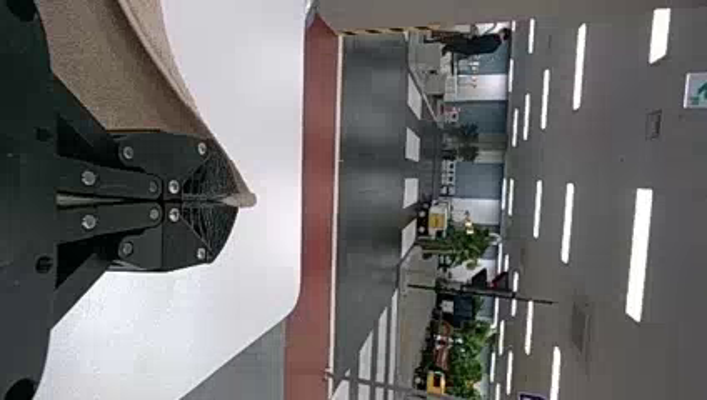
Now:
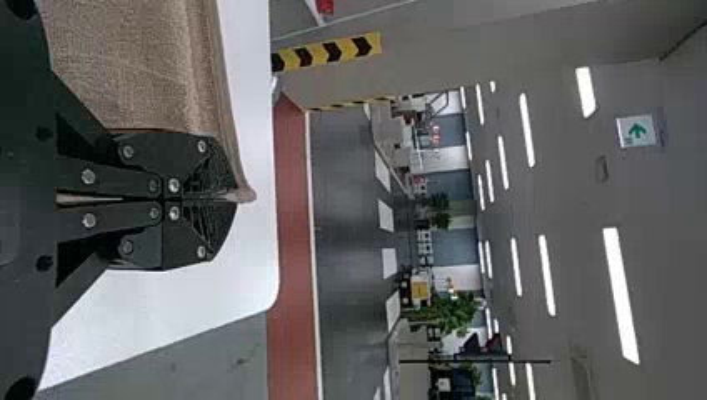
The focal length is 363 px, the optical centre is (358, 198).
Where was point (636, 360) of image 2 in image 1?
[637, 318]
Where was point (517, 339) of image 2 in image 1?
[525, 278]
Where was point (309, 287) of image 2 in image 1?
[329, 216]
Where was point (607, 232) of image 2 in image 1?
[641, 193]
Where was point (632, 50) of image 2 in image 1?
out of view
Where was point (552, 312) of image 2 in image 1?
[565, 259]
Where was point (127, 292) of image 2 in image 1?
[156, 342]
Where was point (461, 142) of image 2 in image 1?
[502, 70]
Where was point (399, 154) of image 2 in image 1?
[434, 80]
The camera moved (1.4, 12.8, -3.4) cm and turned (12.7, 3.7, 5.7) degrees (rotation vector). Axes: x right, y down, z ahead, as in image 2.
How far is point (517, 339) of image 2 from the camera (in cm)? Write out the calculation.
In image 1: (525, 278)
Lens distortion: small
Without the rotation = (525, 278) rotated by (-12.7, -3.7, -5.7) degrees = (519, 347)
Shift in y = 347 − 339 = 8 px, too small to triangulate
Estimated depth ≈ 872.5 cm
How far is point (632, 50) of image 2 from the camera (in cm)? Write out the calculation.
In image 1: out of view, so can't triangulate
Estimated depth ≈ 238.9 cm
